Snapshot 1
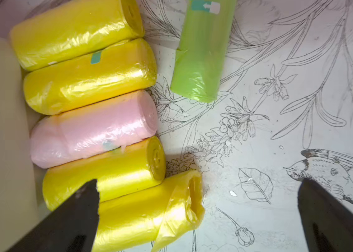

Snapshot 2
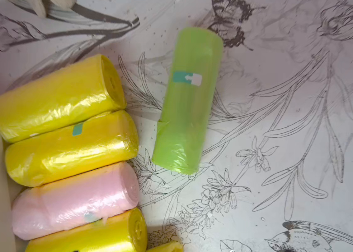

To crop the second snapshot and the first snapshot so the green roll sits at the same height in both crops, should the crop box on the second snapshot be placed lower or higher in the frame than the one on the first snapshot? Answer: Lower.
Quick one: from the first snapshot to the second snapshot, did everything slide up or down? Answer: Down.
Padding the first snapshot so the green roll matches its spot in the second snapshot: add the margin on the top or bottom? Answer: Top.
